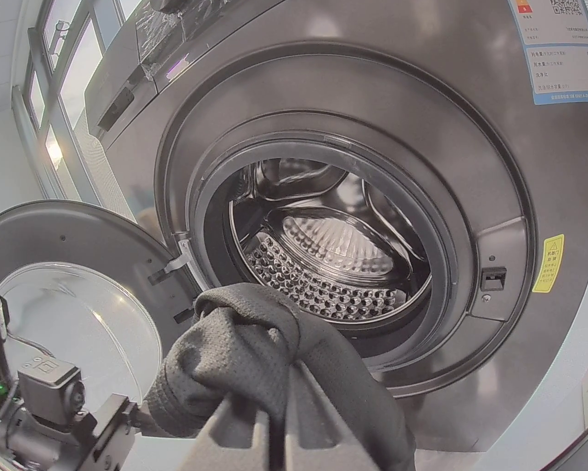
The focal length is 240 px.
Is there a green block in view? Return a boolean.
false
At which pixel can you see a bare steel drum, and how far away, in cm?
333,254, 59.6 centimeters
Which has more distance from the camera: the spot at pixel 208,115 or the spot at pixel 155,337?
spot at pixel 155,337
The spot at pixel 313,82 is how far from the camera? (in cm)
16.3
